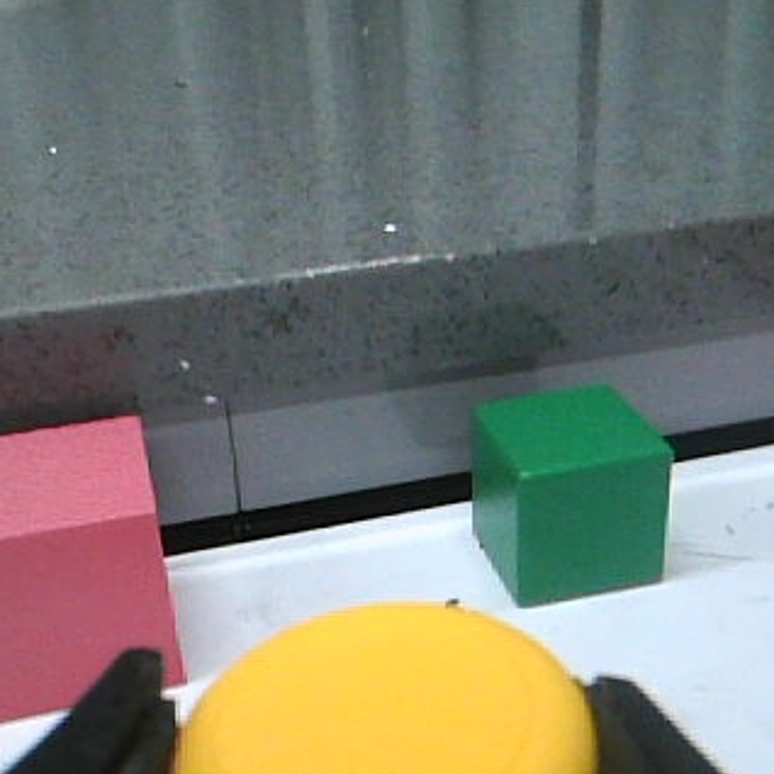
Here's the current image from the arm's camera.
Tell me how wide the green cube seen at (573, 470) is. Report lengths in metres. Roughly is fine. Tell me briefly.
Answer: The green cube seen at (573, 470) is roughly 0.06 m across.
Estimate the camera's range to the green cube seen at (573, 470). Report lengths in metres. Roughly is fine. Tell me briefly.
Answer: Measured from the camera, the green cube seen at (573, 470) is 0.35 m away.
